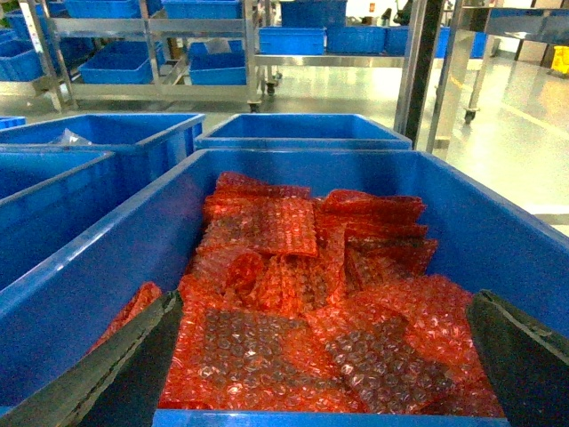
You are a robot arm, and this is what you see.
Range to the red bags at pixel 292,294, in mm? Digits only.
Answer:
335
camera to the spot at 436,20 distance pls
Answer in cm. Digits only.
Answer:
71.6
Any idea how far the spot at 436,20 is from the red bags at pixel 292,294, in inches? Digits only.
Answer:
26.6
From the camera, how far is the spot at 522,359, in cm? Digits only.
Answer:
8.1
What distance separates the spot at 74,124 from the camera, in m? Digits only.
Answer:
0.933
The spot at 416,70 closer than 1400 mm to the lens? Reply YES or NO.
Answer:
YES
